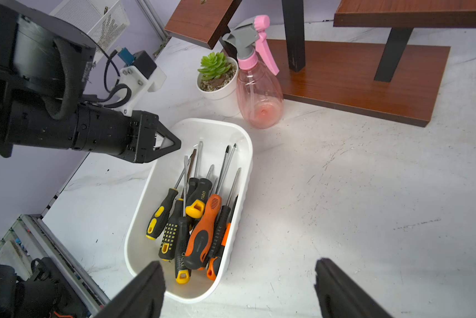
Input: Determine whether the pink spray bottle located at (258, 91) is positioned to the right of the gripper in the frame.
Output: yep
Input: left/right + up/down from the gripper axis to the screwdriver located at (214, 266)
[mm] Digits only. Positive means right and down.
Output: -35, 145
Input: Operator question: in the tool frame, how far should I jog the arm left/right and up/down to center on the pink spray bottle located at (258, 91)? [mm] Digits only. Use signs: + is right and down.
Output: 33, -48
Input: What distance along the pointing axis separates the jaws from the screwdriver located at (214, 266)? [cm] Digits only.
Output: 11.0
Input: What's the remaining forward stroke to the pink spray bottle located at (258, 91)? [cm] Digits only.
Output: 28.4
